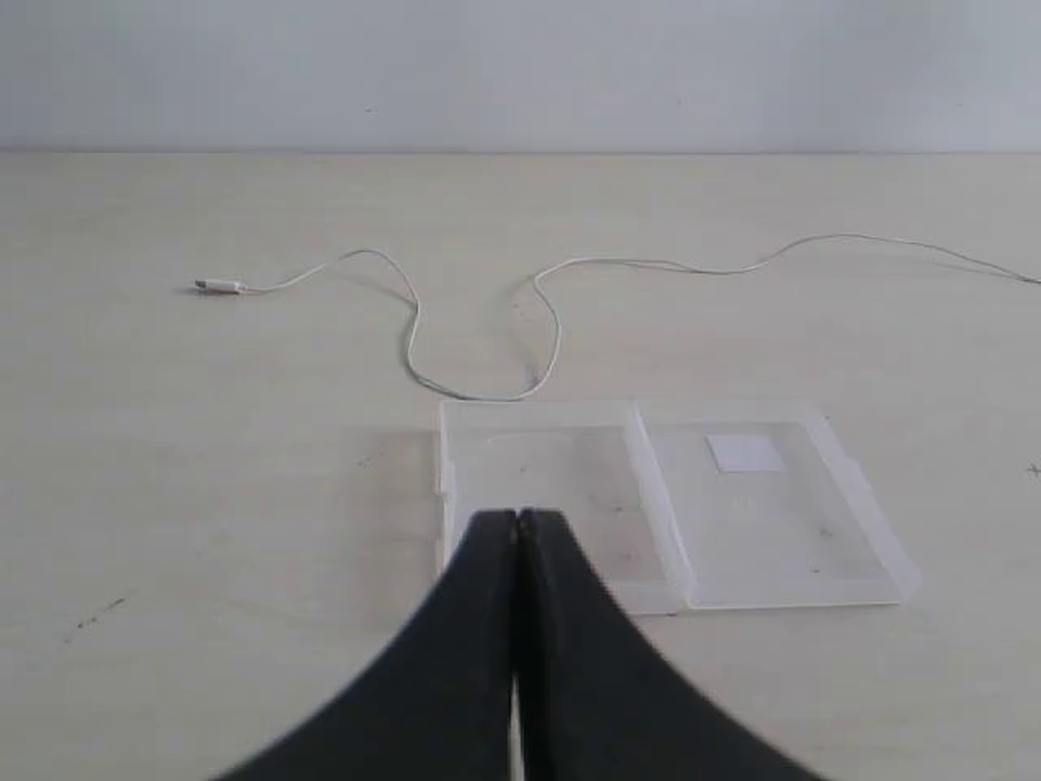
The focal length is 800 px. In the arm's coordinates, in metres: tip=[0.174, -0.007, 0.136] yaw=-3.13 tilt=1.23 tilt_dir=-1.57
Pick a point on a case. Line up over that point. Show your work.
Case: at (651, 497)
Where the gripper would land: below the picture
Offset right in the picture ≈ 0.066 m
Offset up in the picture ≈ 0.167 m
Picture right, in the arm's axes = (cos(yaw), sin(yaw)) = (cos(-3.13), sin(-3.13)) = (-1.000, -0.012)
Picture up, in the arm's axes = (-sin(yaw), cos(yaw)) = (0.012, -1.000)
Move = offset right · picture right + offset up · picture up = 0.066 · (-1.000, -0.012) + 0.167 · (0.012, -1.000) = (-0.064, -0.168) m
Target = tip + move = (0.174, -0.007) + (-0.064, -0.168) = (0.110, -0.175) m
Distance to move = √((-0.064)² + (-0.168)²) = 0.180 m
Lined up before the move (within 0.02 m)? 0.180 ≥ 0.02, so no
